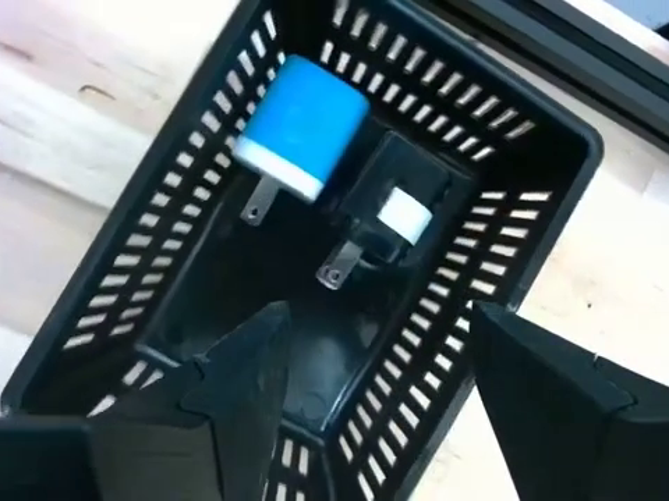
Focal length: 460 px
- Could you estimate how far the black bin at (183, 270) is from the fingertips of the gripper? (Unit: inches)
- Around 3.8 in, I'd say.
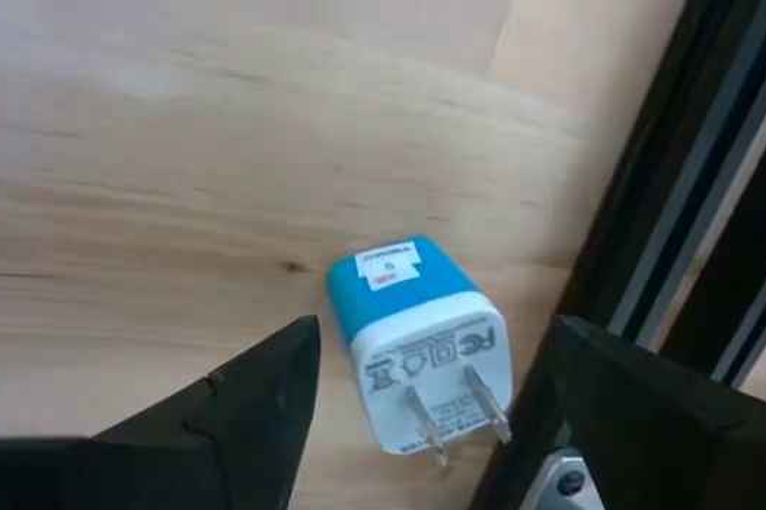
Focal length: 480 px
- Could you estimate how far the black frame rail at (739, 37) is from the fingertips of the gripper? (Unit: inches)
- Around 3.9 in, I'd say.
